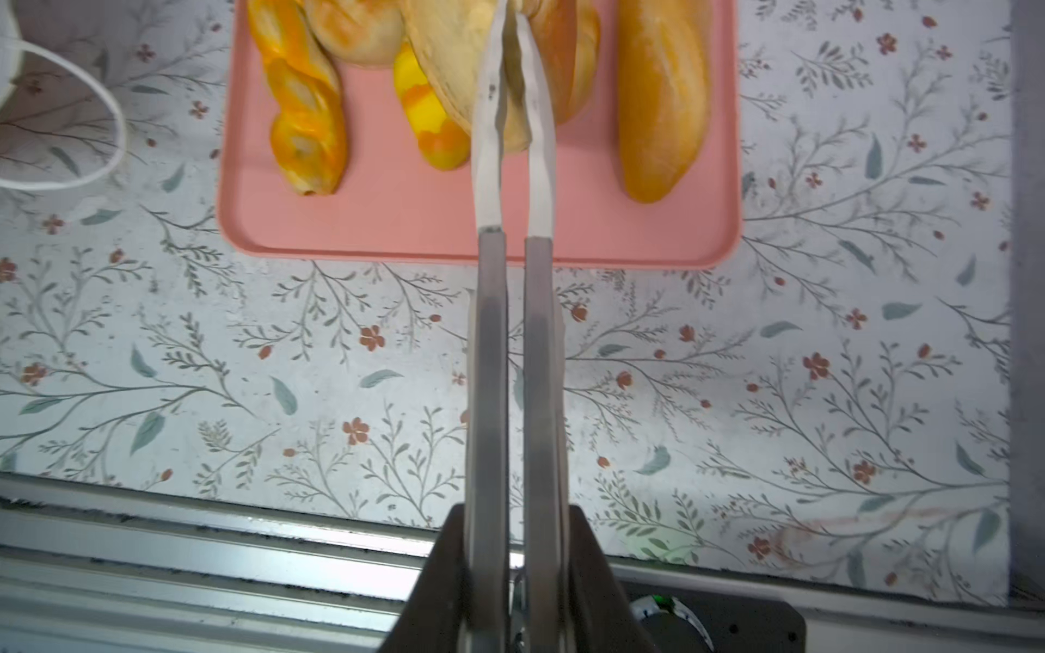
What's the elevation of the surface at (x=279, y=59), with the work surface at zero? Relative to the work surface, the height of the surface at (x=279, y=59) is 1.1 inches.
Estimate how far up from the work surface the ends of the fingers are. The fingertips are 6.8 inches off the work surface.
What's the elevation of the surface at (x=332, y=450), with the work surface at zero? Relative to the work surface, the height of the surface at (x=332, y=450) is 0.0 inches.
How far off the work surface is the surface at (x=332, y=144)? Measured up from the work surface, the surface at (x=332, y=144) is at 0.9 inches.
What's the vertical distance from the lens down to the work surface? The lens's height over the work surface is 10.6 inches.
